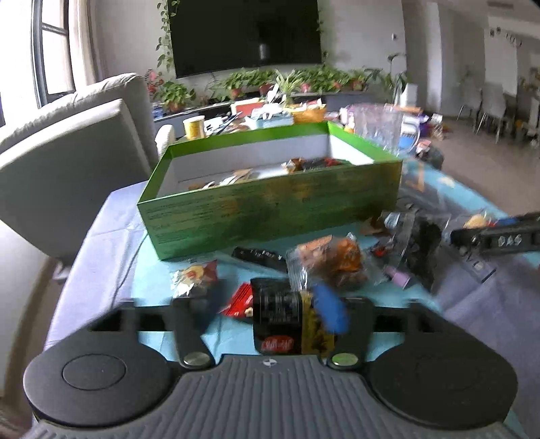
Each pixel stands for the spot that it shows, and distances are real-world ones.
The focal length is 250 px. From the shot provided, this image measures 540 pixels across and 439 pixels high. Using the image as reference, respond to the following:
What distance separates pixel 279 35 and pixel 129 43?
5.038 ft

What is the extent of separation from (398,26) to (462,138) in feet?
5.799

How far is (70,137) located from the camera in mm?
399

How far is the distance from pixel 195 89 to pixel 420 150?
215.8 cm

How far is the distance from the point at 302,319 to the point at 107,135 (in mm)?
548

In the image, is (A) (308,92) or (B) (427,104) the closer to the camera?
(A) (308,92)

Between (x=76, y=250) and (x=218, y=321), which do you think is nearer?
(x=218, y=321)

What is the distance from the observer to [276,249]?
250mm

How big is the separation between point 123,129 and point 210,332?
1.605 ft

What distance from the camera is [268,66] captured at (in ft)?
7.486

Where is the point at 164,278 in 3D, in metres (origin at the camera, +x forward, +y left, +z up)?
(0.225, 0.100, -0.050)

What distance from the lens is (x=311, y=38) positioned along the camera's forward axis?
2.191 meters

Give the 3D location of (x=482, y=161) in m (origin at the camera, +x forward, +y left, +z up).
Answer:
(1.897, -2.240, 0.690)

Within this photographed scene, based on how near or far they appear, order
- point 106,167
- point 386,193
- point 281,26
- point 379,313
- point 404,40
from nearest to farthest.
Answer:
1. point 379,313
2. point 386,193
3. point 106,167
4. point 281,26
5. point 404,40

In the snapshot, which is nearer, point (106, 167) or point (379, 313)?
point (379, 313)

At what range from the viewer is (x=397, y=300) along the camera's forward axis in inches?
7.02

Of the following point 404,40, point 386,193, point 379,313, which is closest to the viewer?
point 379,313

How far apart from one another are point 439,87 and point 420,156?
3.527 metres

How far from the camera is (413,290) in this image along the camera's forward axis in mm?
183

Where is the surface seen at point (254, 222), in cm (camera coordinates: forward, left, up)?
(24.7, 1.4, 0.4)

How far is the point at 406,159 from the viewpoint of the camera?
418mm

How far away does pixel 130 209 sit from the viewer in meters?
0.350

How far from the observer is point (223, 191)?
0.221 meters
